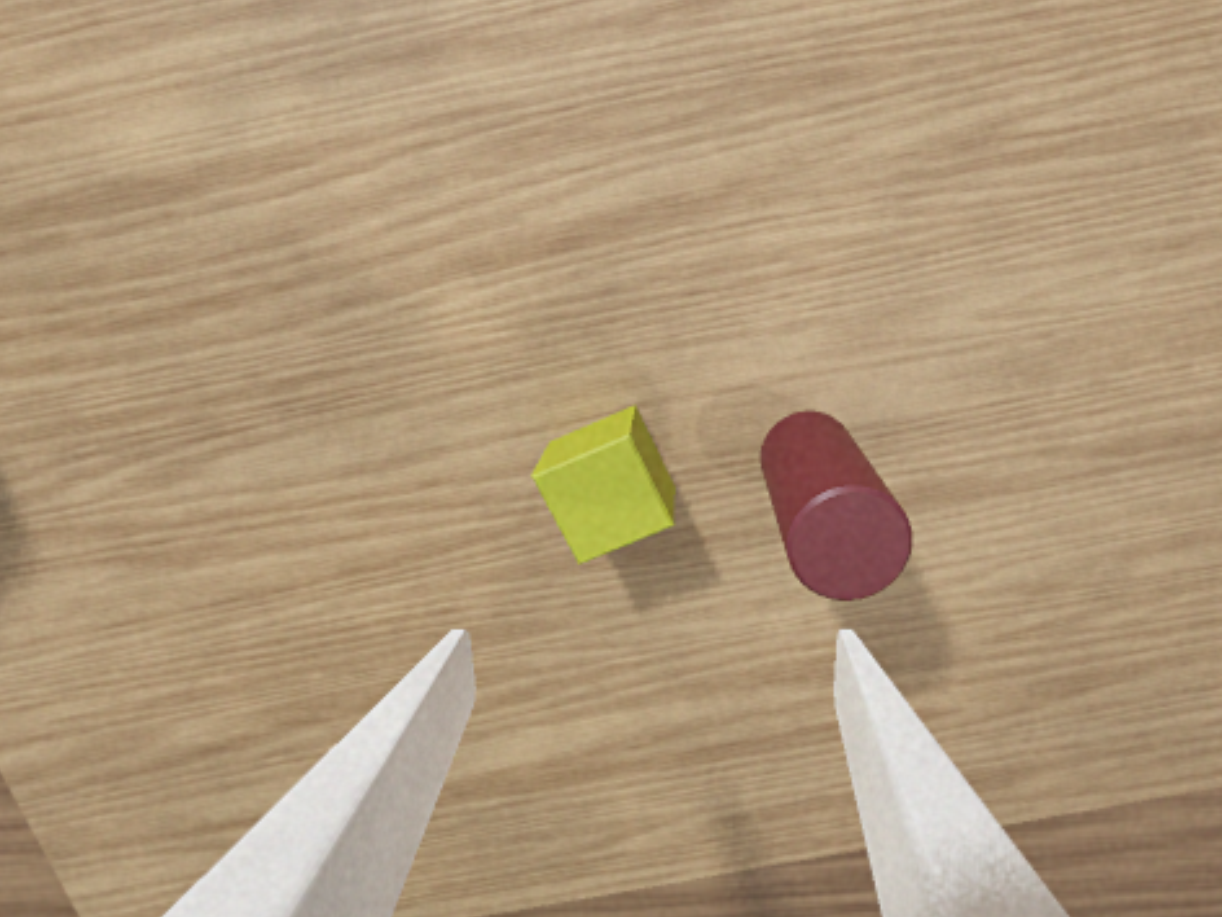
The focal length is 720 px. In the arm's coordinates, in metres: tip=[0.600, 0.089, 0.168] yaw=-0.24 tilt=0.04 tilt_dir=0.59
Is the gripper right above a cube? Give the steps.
Cube: at (607, 485)
Where the gripper would land: (663, 504)
Gap right in the image ≈ -0.016 m
Gap up in the image ≈ 0.006 m
Image right, in the arm's axes = (cos(yaw), sin(yaw)) = (cos(-0.24), sin(-0.24)) = (0.971, -0.238)
Image up, in the arm's axes = (-sin(yaw), cos(yaw)) = (0.238, 0.971)
Move = gap right × image right + gap up × image up = -0.016 × (0.971, -0.238) + 0.006 × (0.238, 0.971) = (-0.014, 0.010) m
Goal = tip + move = (0.600, 0.089) + (-0.014, 0.010) = (0.586, 0.099) m
Distance to move = √((-0.014)² + 0.010²) = 0.017 m
Lined up (within 0.02 m)? 0.017 < 0.02, so yes
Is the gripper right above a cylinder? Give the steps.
Cylinder: at (832, 509)
Where the gripper would land: (663, 504)
Gap right in the image ≈ 0.043 m
Gap up in the image ≈ 0.014 m
Image right, in the arm's axes = (cos(yaw), sin(yaw)) = (cos(-0.24), sin(-0.24)) = (0.971, -0.238)
Image up, in the arm's axes = (-sin(yaw), cos(yaw)) = (0.238, 0.971)
Move = gap right × image right + gap up × image up = 0.043 × (0.971, -0.238) + 0.014 × (0.238, 0.971) = (0.045, 0.003) m
Goal = tip + move = (0.600, 0.089) + (0.045, 0.003) = (0.645, 0.092) m
Distance to move = √(0.045² + 0.003²) = 0.045 m
Lined up (within 0.02 m)? 0.045 ≥ 0.02, so no
